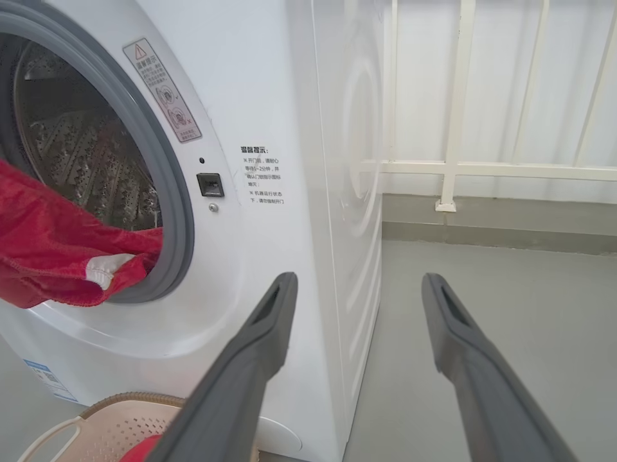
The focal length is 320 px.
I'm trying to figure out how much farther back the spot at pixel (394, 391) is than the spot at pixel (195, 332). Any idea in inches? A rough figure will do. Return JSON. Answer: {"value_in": 7}
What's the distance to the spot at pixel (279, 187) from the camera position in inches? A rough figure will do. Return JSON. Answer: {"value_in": 10}
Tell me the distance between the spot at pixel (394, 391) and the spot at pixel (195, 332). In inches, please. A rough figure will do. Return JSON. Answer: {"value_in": 16}
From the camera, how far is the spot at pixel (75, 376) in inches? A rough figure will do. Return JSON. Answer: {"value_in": 23}
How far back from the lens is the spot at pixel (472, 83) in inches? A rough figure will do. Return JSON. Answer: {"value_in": 42}
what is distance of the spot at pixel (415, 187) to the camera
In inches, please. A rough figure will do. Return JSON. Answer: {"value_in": 51}
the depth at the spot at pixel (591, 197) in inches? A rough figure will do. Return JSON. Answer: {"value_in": 43}
